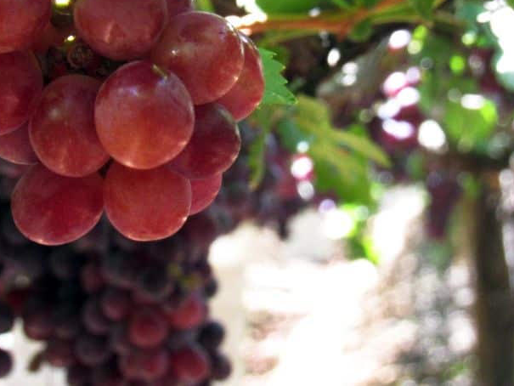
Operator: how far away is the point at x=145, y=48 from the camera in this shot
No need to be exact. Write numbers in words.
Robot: forty-two centimetres
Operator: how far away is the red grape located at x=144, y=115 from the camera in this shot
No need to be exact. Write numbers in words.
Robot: forty centimetres
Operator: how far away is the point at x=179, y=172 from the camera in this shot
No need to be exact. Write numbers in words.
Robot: forty-three centimetres
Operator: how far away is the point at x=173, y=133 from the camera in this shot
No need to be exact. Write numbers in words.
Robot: forty centimetres
